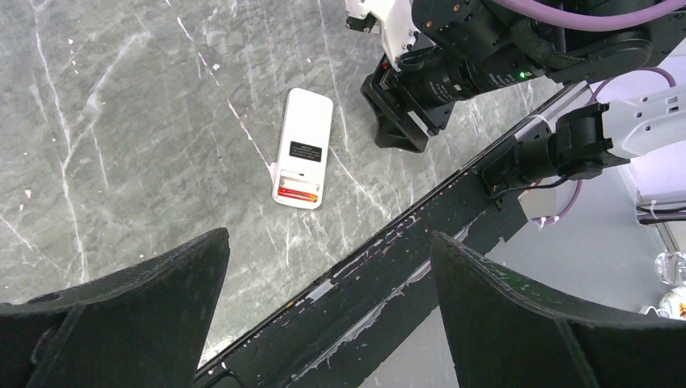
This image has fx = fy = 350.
Input: Find the distance between the surface at (218, 142) and the surface at (503, 257).
Output: 42.1cm
Input: Which is farther out, the surface at (200, 216) or the surface at (486, 42)?
Output: The surface at (200, 216)
Input: Compared with the surface at (311, 225), is the surface at (503, 257) closer to the camera?
Output: No
Input: What's the distance to the surface at (611, 313) from the camera position?
Output: 6.7cm
Input: Depth to the surface at (366, 110), please.
Output: 45.1cm
Input: What is the distance between the surface at (366, 110) and the surface at (486, 42), measured point to point?
Output: 21.4cm
